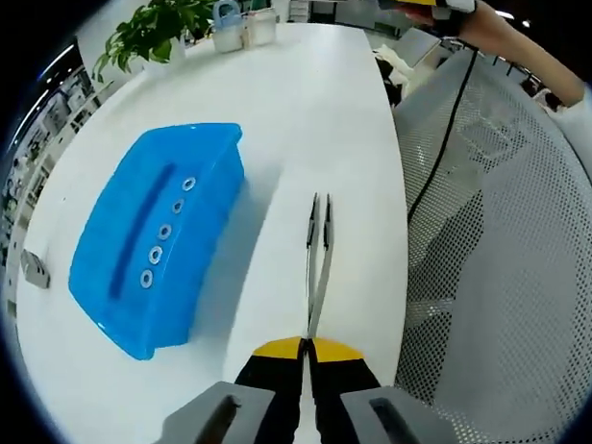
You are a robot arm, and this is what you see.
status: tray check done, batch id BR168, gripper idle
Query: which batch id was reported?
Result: The batch id is BR168.
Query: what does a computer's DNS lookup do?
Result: It turns a domain name into an IP address so the computer can connect to it.
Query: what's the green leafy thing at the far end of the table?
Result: a potted plant
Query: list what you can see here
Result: A white table with a blue bin of metal rings, tweezers on the gripper, a leafy plant, a grey mesh chair and someone's arm.
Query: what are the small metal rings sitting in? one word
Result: bin
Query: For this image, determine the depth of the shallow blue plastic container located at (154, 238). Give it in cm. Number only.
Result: 14.9
